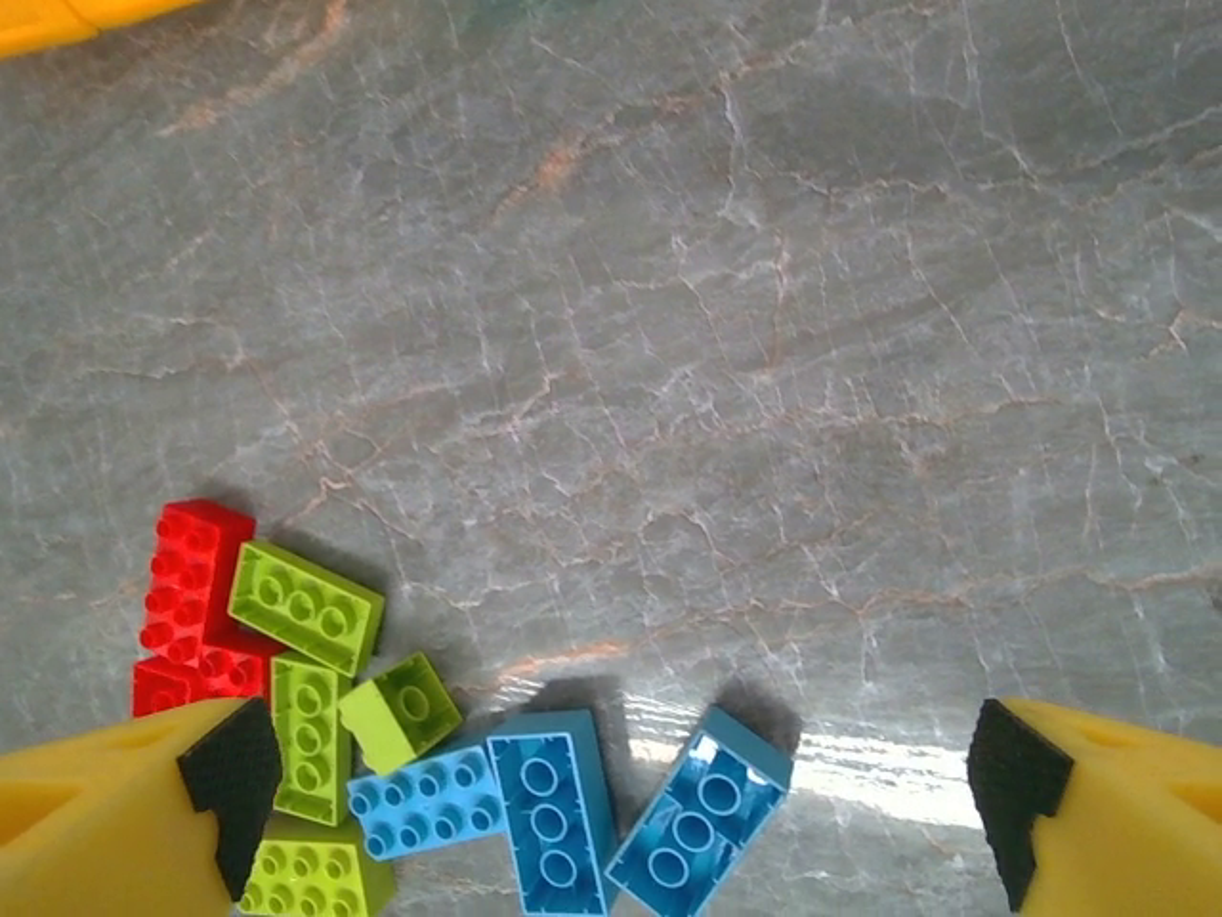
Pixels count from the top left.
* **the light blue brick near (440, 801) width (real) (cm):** 3.2
